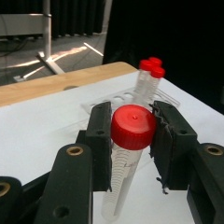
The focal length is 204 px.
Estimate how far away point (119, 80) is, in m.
0.525
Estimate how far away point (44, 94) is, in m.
0.454
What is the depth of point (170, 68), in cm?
123.5
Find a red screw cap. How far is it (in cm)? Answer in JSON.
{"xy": [130, 140], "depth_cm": 8.3}
